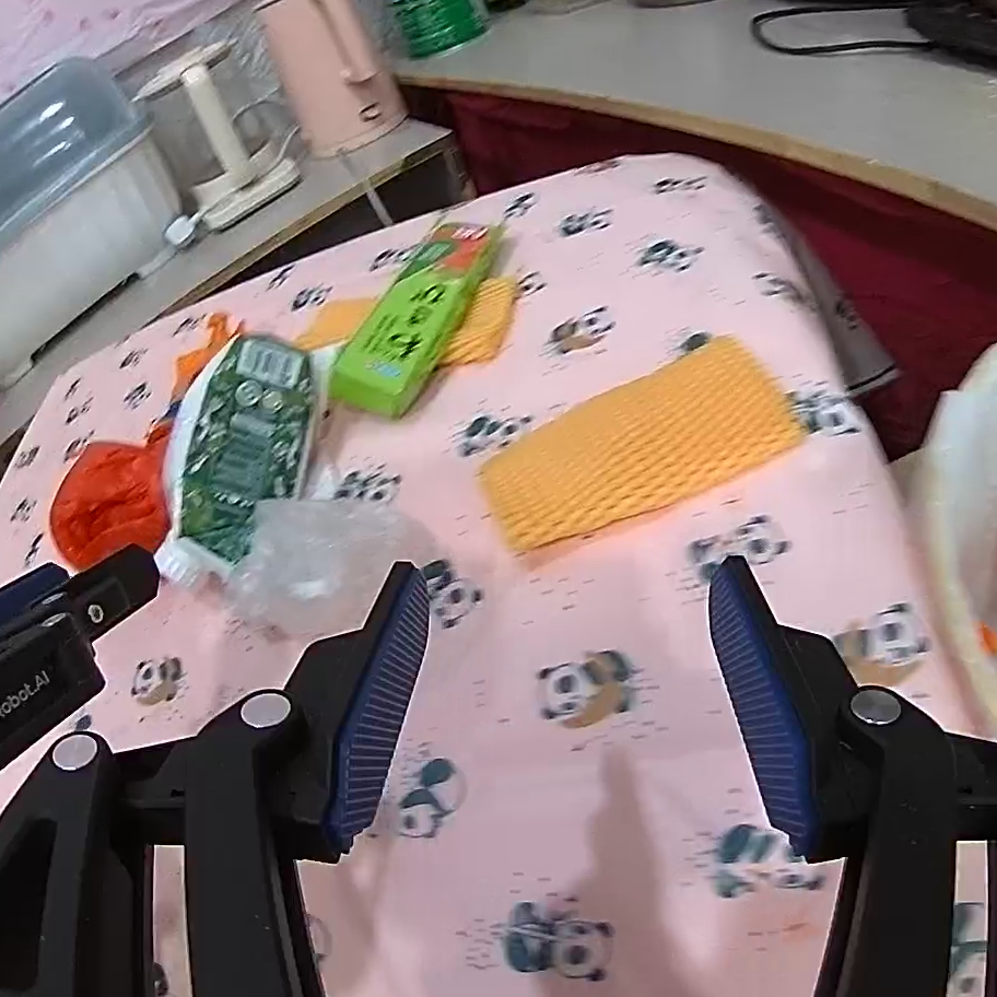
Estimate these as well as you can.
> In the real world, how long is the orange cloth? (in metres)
0.134
